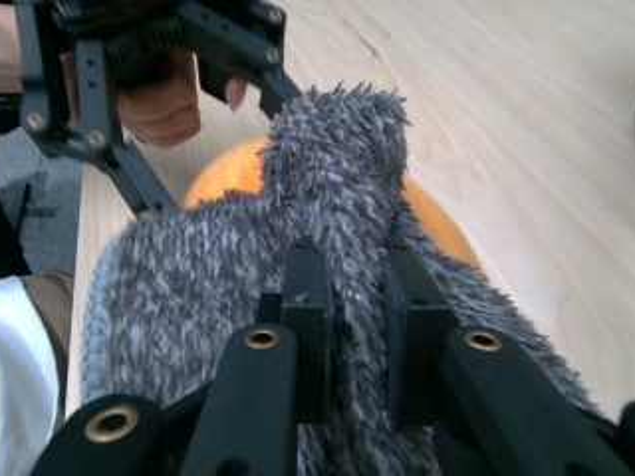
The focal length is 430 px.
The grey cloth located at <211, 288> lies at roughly 0.09 metres from the camera.
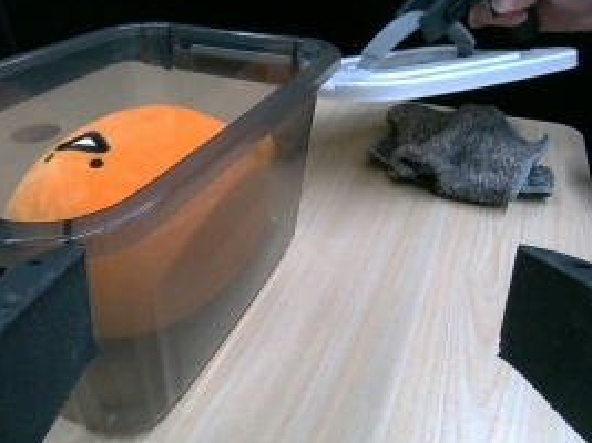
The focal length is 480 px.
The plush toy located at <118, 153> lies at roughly 0.21 metres from the camera.
